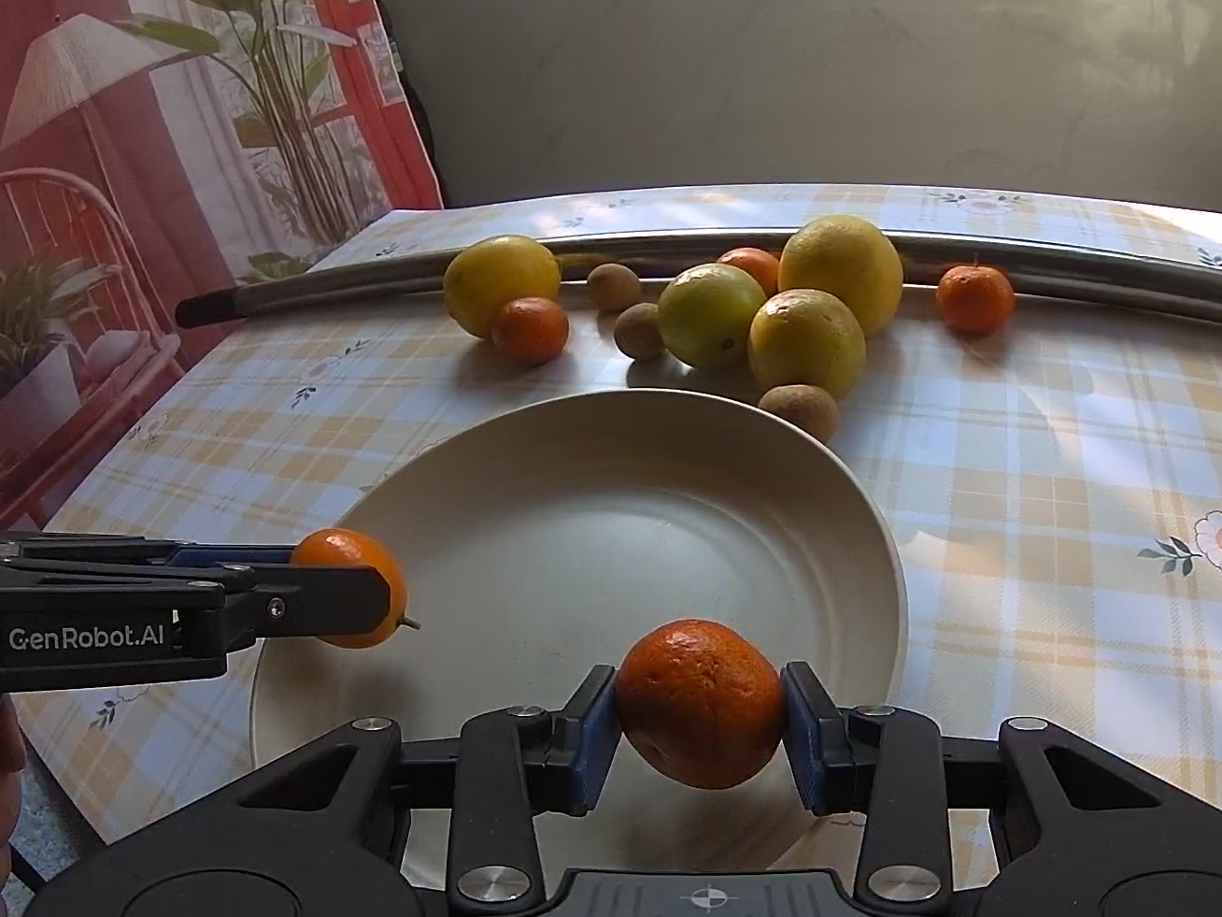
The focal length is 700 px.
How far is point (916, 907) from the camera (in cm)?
5.5
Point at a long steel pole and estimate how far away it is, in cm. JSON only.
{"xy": [1105, 279], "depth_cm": 28.5}
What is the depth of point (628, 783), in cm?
17.3
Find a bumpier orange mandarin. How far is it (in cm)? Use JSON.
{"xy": [701, 700], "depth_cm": 12.1}
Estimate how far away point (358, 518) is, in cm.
23.5
